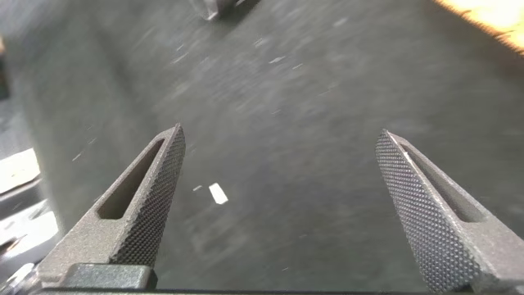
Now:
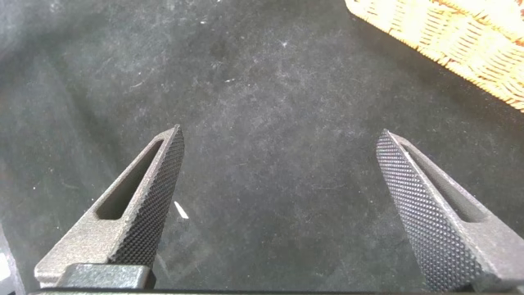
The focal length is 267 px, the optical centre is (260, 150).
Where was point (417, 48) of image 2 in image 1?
[500, 34]
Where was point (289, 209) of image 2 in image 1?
[333, 204]
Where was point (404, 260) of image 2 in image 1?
hidden
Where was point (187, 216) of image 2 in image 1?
[222, 202]
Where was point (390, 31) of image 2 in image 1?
[467, 12]
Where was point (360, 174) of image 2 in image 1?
hidden
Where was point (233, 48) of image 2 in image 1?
[281, 25]
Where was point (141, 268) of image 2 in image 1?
on the gripper
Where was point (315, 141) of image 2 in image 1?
[367, 134]
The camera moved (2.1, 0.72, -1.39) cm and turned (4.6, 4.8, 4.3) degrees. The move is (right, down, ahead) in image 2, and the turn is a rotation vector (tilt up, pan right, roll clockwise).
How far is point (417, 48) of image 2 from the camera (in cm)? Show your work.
In image 1: (500, 34)
Lens distortion: small
With the camera's turn undone = (500, 34) rotated by (-4.6, -4.8, -4.3) degrees = (448, 50)
Parallax in x = 448 − 417 = 31 px
Pixels from centre = 448 − 260 = 188 px
Depth = (focal length × move right − pixels from centre × move ahead) / parallax = (267 × 2.1 − 188 × (-1.39)) / 31 = (560.7 − (-261.32)) / 31 = 822.02 / 31 = 26.5 cm
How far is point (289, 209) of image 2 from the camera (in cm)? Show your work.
In image 1: (333, 204)
Lens distortion: small
With the camera's turn undone = (333, 204) rotated by (-4.6, -4.8, -4.3) degrees = (315, 221)
Parallax in x = 315 − 289 = 26 px
Pixels from centre = 315 − 260 = 55 px
Depth = (focal length × move right − pixels from centre × move ahead) / parallax = (267 × 2.1 − 55 × (-1.39)) / 26 = (560.7 − (-76.45)) / 26 = 637.15 / 26 = 24.5 cm
